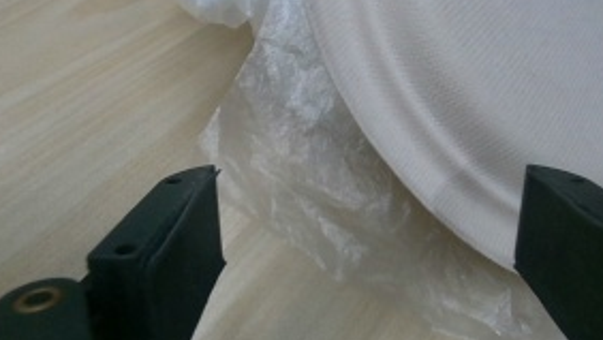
Between the spot at (409, 155) and the spot at (146, 82), how far is it? Measure in centimetres. Answer in a sentence.

From the spot at (146, 82) to the spot at (409, 155) it is 10.5cm.

Tell me the distance from the camera to the spot at (140, 11). Measure in centimetres. Answer in a sentence.

The spot at (140, 11) is at a depth of 19.1cm.

What depth does the camera see the spot at (135, 244) at? Measure in centimetres. Answer in a sentence.

From the viewpoint of this photo, the spot at (135, 244) is 7.2cm away.

What is the depth value of the spot at (146, 82)? Measure in centimetres. Answer in a sentence.

The depth of the spot at (146, 82) is 17.5cm.

Straight-line distance, the spot at (135, 244) to the spot at (569, 191)? Measure in centimetres. Answer in a sentence.

The 3D distance between the spot at (135, 244) and the spot at (569, 191) comes to 7.6cm.

What's the z-distance of the spot at (232, 276) from the camera? Measure in centimetres. Answer in a sentence.

By my estimate, the spot at (232, 276) is 14.4cm from the camera.

Which has the lower depth value, the spot at (409, 155) or the spot at (569, 191)? Answer in a sentence.

Comparing how far the spot at (409, 155) and the spot at (569, 191) are from the camera, the nearer is the spot at (569, 191).

distance the spot at (232, 276) and the spot at (140, 11)
Measure in centimetres. Answer in a sentence.

As the crow flies, the spot at (232, 276) to the spot at (140, 11) is 11.6cm.

